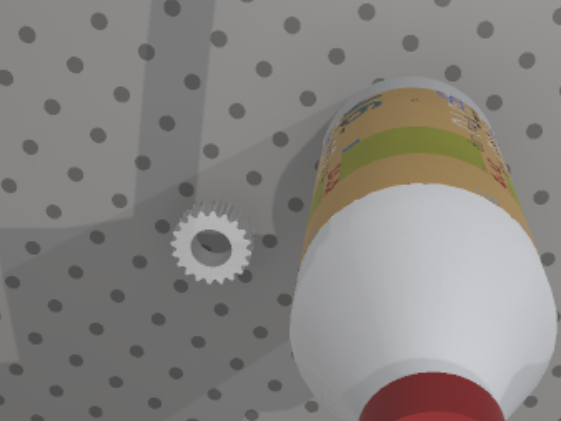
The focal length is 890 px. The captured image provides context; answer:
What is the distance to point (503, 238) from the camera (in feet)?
0.65

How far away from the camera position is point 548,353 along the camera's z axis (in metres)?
0.20

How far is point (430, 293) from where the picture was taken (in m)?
0.18

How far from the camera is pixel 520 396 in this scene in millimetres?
192

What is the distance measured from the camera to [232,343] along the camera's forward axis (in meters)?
0.36

